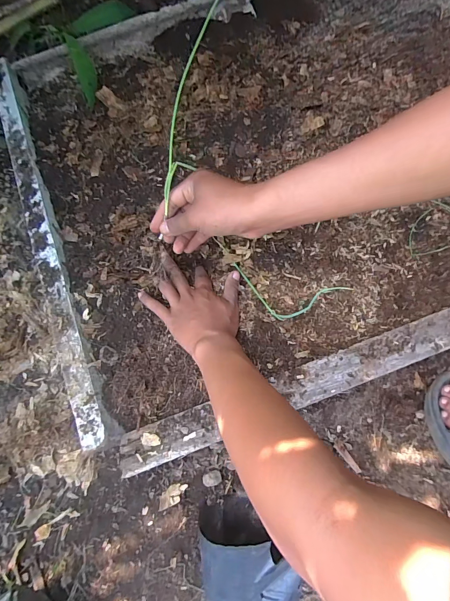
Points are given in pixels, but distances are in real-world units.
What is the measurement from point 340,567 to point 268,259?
398 millimetres

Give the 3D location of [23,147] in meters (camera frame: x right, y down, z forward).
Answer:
(-0.348, -0.263, 0.585)

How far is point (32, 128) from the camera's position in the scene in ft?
2.07

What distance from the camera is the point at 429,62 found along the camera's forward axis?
0.62 metres

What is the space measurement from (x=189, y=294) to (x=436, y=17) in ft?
2.53

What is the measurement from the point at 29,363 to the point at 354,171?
1.692 feet

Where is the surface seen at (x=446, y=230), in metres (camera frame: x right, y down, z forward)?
(0.340, -0.106, 0.500)

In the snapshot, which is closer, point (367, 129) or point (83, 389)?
point (83, 389)

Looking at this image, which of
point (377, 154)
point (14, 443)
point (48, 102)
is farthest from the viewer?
point (48, 102)

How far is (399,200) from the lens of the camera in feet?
0.96

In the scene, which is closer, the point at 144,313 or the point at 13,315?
the point at 144,313

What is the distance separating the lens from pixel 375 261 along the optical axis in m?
0.49

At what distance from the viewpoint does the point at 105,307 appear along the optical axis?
484mm

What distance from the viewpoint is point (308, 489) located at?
0.18m

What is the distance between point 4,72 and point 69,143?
0.704 ft

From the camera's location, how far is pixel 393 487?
0.41 meters

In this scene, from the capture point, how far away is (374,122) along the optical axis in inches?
23.29

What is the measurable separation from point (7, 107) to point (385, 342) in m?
0.77

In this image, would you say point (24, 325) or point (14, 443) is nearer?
point (14, 443)

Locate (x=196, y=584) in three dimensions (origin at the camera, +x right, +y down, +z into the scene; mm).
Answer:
(-35, 349, 379)

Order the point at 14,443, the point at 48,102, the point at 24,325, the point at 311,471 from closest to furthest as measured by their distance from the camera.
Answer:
1. the point at 311,471
2. the point at 14,443
3. the point at 24,325
4. the point at 48,102

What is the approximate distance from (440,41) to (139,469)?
2.980 ft

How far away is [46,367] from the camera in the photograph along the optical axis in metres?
0.50
